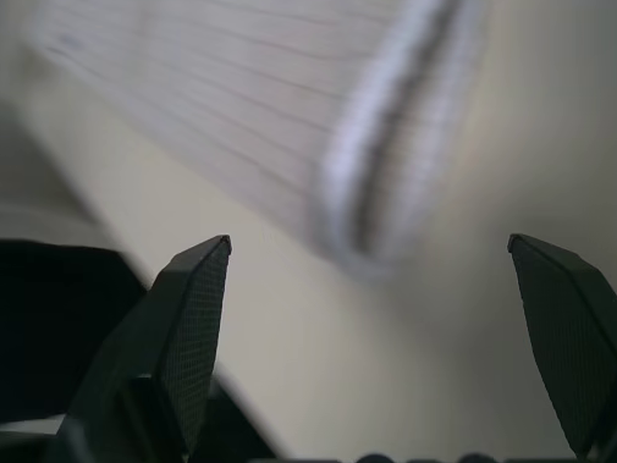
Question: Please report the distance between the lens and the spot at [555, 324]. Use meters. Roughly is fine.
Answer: 0.10

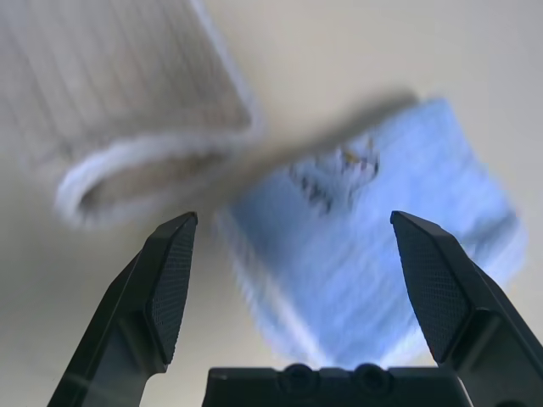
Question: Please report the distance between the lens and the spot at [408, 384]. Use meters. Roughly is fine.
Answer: 0.06

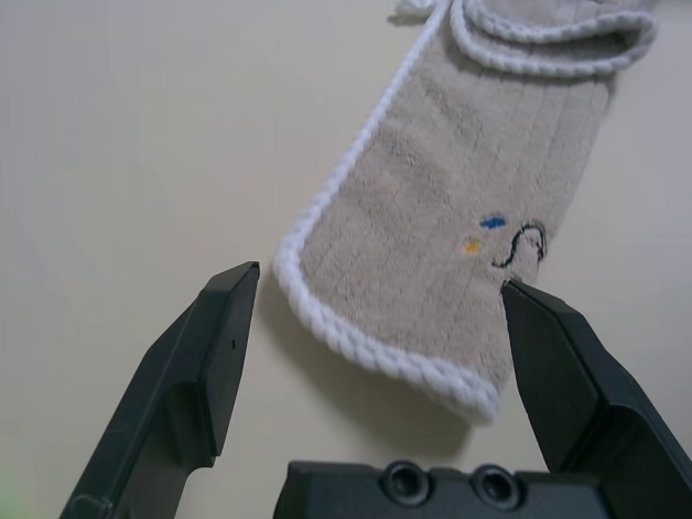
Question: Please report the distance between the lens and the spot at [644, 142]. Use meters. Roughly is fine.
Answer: 0.24

